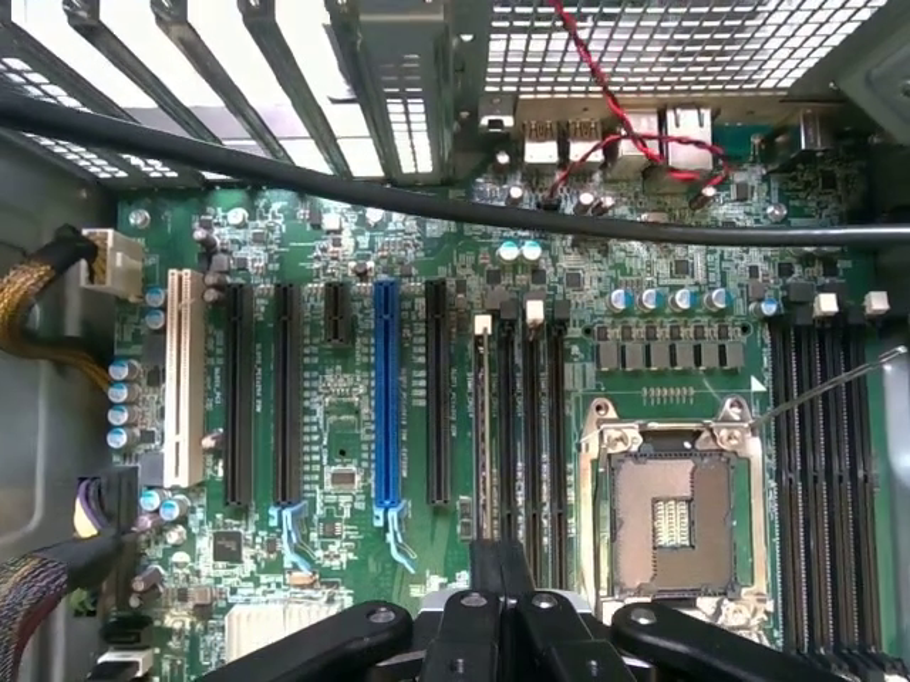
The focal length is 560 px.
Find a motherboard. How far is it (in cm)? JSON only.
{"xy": [359, 391], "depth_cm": 23.3}
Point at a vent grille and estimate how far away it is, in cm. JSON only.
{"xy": [656, 46], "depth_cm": 17.4}
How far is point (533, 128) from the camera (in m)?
0.221
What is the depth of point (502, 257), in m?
0.229
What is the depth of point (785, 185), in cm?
23.7
